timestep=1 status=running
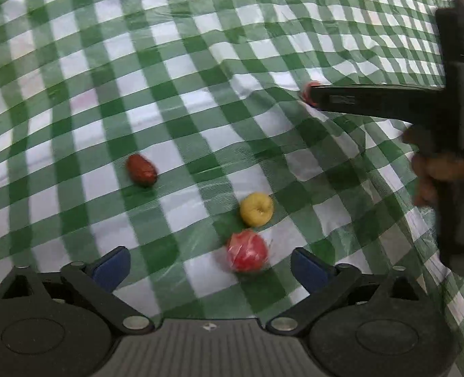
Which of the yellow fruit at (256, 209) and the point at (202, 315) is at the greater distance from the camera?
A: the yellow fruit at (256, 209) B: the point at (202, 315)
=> A
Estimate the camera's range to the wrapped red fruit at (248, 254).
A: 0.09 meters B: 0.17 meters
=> B
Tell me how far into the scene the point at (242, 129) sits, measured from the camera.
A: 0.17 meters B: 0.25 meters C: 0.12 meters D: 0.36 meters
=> B
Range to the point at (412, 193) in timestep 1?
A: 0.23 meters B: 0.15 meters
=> A
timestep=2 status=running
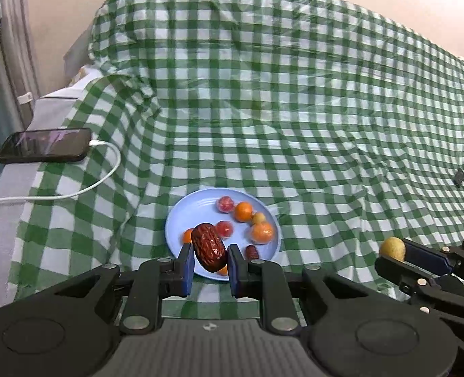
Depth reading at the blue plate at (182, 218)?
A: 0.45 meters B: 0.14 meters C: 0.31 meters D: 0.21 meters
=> A
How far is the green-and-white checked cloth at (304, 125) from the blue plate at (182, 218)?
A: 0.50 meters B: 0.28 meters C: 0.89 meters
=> A
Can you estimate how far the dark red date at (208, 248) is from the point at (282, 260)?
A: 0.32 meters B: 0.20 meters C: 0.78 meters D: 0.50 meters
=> A
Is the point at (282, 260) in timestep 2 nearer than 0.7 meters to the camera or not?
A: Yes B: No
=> A
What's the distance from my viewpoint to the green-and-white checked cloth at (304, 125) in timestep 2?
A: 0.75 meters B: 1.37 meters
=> A
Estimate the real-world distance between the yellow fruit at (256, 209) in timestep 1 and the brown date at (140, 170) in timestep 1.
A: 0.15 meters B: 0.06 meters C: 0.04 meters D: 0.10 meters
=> D
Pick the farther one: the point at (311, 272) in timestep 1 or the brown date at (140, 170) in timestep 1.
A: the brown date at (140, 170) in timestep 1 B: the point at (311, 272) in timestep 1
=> A
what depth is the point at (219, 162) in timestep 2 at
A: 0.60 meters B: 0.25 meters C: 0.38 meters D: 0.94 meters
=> A
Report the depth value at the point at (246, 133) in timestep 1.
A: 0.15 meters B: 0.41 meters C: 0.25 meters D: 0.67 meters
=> C
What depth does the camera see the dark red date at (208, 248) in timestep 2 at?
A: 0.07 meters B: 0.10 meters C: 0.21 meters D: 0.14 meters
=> D
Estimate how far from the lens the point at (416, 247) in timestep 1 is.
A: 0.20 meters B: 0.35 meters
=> A
